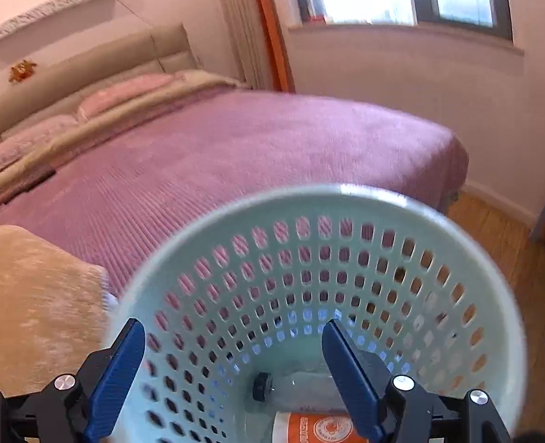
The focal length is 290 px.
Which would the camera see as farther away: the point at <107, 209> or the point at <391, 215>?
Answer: the point at <107, 209>
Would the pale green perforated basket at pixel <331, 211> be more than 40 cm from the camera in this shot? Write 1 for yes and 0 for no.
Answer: 0
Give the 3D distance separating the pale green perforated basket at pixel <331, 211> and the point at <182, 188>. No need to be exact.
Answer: 50 cm
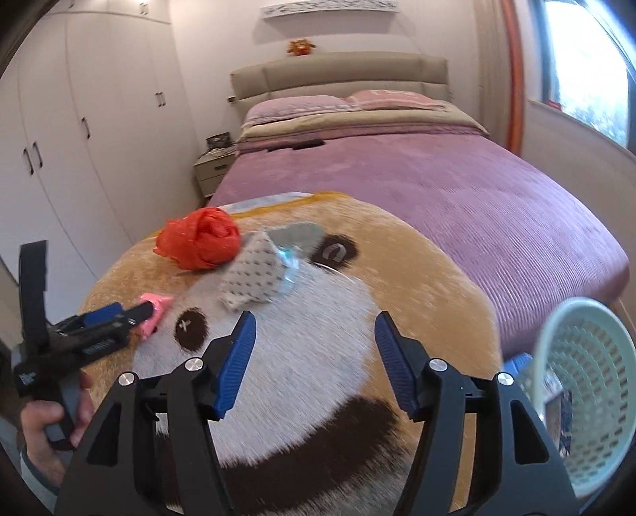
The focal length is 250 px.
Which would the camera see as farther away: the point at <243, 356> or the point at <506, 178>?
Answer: the point at <506, 178>
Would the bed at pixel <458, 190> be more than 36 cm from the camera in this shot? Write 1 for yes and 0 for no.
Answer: 1
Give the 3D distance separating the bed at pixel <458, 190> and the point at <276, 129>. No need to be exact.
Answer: 107 cm
